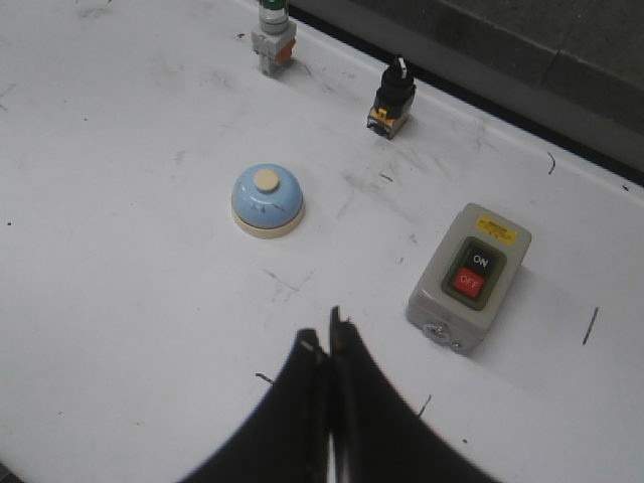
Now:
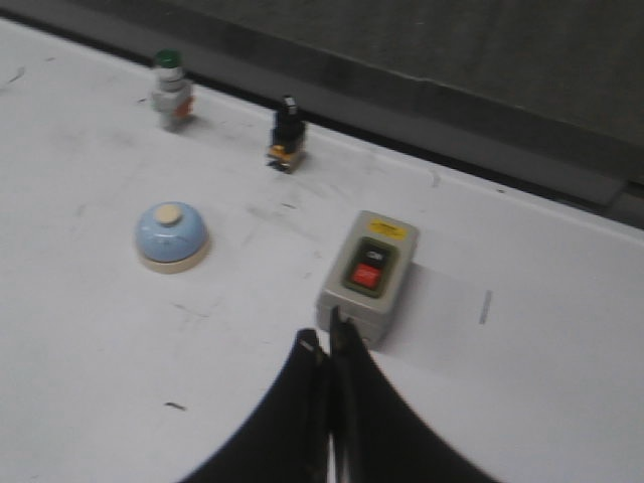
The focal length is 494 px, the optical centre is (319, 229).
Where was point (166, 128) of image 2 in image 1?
[264, 71]
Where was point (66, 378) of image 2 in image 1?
[161, 337]
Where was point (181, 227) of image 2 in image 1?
[279, 195]
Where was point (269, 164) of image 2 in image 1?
[369, 125]
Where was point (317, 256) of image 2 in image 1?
[411, 239]
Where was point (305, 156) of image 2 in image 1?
[408, 120]
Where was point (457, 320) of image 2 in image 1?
[554, 333]
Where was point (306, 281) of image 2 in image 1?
[397, 266]
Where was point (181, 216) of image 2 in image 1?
[279, 183]
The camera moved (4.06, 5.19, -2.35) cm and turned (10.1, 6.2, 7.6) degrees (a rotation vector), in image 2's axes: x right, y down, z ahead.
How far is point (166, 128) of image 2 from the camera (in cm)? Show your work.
Same point in image 1: (264, 71)
Lens distortion: small
With the camera's turn undone = (264, 71) rotated by (-10.1, -6.2, -7.6) degrees = (198, 172)
Disparity in y = 172 - 128 = 44 px
Pixels from centre = 172 - 229 = -57 px
Depth = (focal length × move down - pixels from centre × move ahead) / disparity = (494 × 5.19 - (-57) × (-2.35)) / 44 = (2563.86 - 133.95) / 44 = 2429.91 / 44 = 55.2 cm
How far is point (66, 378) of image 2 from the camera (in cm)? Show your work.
Same point in image 1: (161, 337)
Lens distortion: small
With the camera's turn undone = (161, 337) rotated by (-10.1, -6.2, -7.6) degrees = (111, 466)
Disparity in y = 466 - 378 = 88 px
Pixels from centre = 466 - 229 = 237 px
Depth = (focal length × move down - pixels from centre × move ahead) / disparity = (494 × 5.19 - 237 × (-2.35)) / 88 = (2563.86 - (-556.95)) / 88 = 3120.81 / 88 = 35.5 cm
